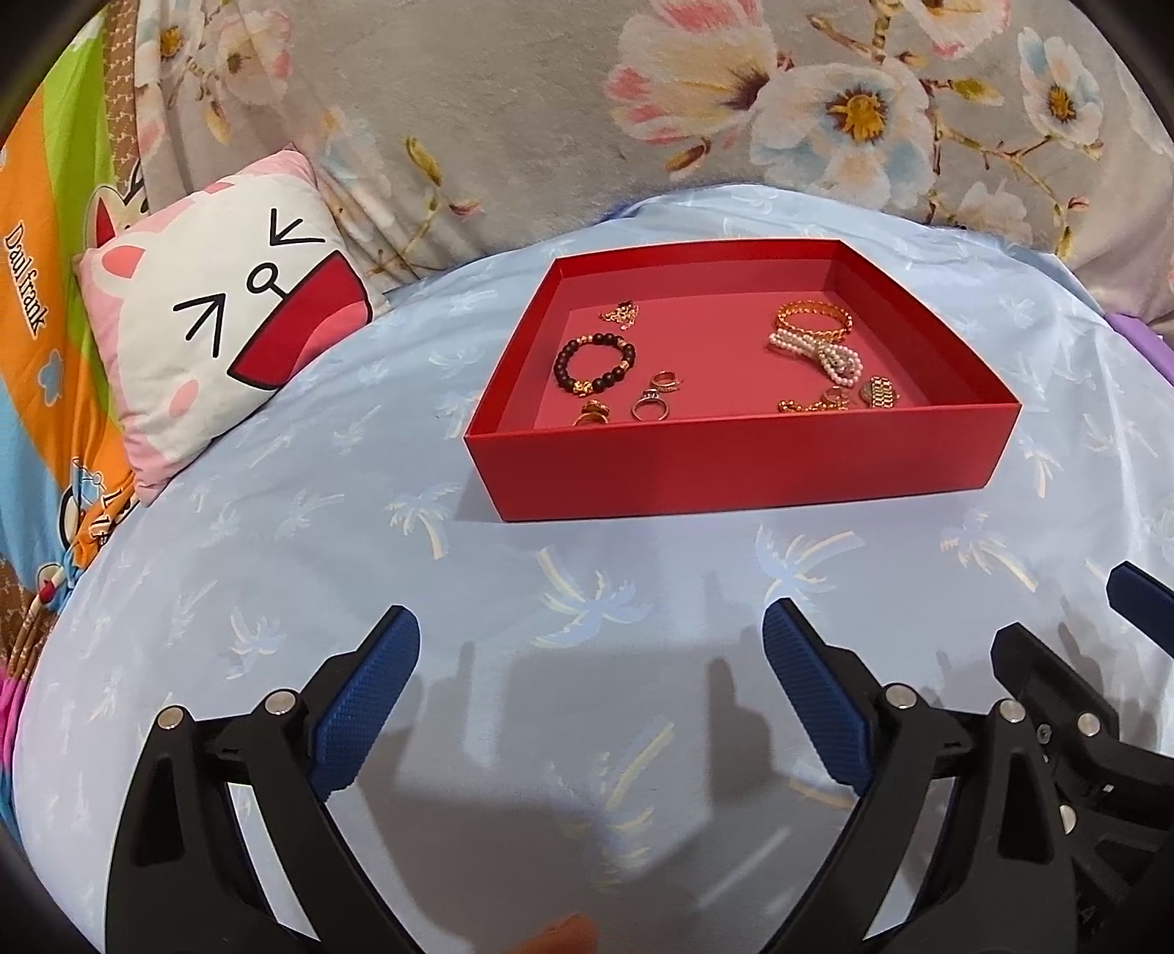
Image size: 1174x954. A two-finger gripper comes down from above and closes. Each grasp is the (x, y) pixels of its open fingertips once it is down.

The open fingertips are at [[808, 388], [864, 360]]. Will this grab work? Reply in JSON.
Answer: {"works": true}

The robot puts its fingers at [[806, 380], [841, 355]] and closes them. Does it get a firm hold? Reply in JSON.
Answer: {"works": true}

